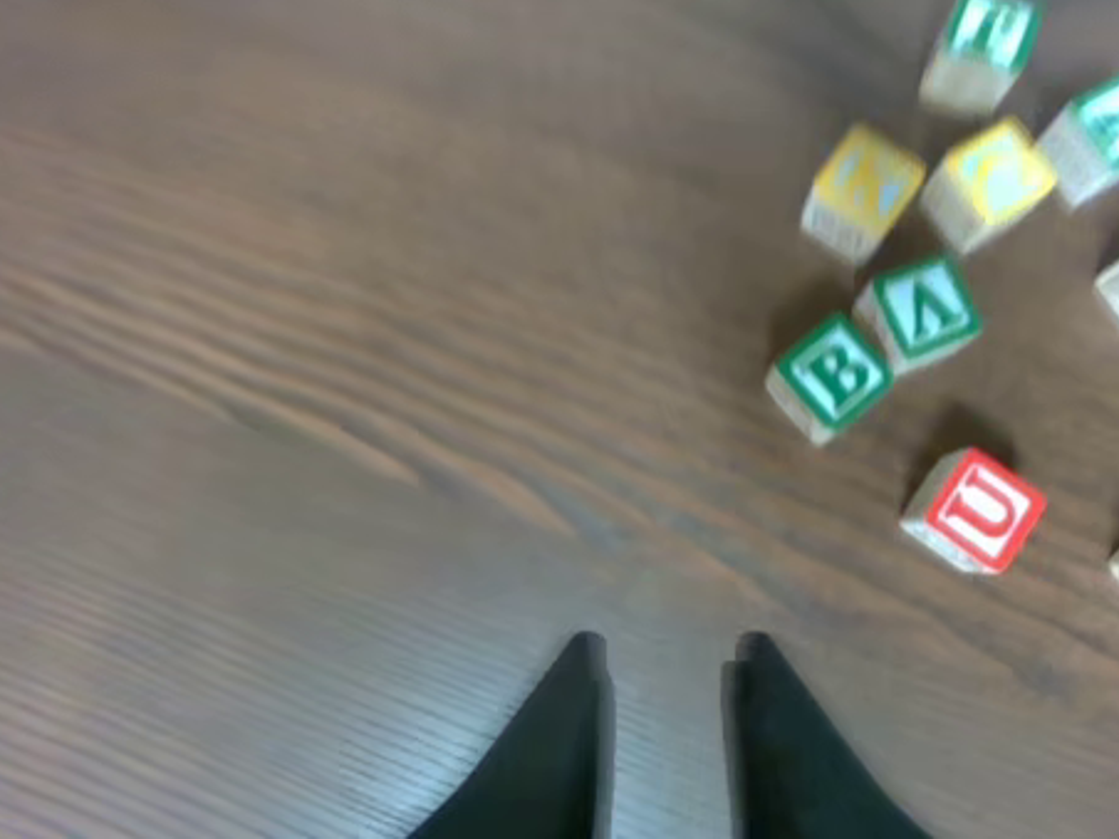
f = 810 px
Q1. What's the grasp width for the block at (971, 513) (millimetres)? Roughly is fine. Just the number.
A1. 35

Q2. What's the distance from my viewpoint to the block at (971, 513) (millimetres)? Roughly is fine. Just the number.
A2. 259

